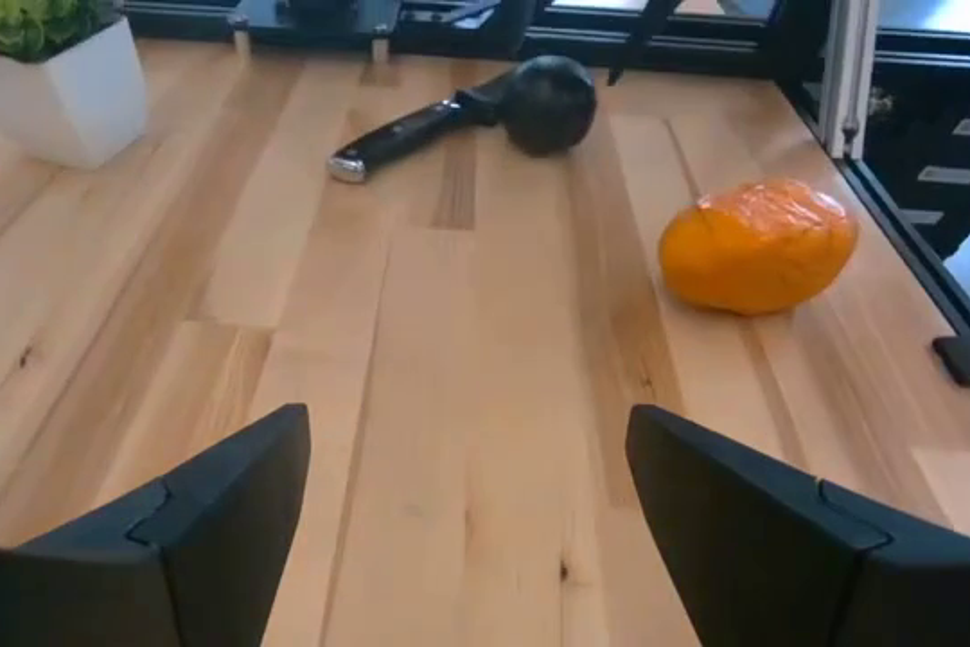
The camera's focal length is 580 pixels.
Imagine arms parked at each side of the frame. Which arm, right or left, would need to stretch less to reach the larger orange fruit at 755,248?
right
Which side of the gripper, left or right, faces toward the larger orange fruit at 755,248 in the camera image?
right
